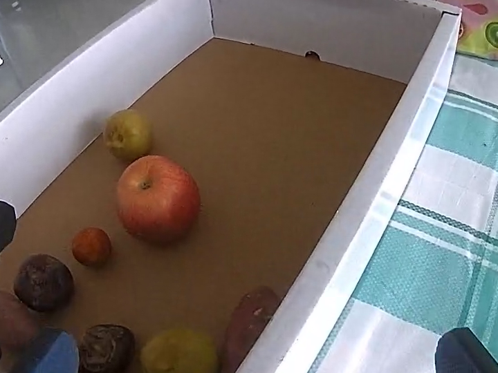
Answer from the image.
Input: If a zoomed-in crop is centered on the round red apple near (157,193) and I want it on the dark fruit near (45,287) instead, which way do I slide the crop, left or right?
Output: Left.
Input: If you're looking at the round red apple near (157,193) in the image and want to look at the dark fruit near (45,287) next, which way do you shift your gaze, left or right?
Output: Left.
